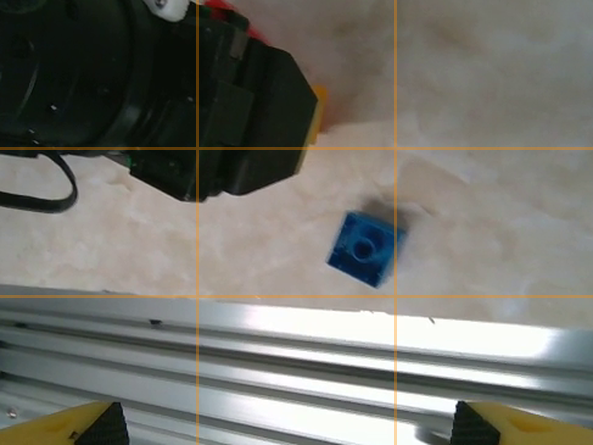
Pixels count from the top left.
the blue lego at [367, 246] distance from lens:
26 cm
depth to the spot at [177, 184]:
17 cm
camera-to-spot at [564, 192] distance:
24 cm
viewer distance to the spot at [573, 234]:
23 cm
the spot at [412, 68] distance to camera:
26 cm
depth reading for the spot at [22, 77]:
13 cm
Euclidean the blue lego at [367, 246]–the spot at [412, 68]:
10 cm
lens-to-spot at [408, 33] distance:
26 cm
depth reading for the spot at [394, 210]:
27 cm
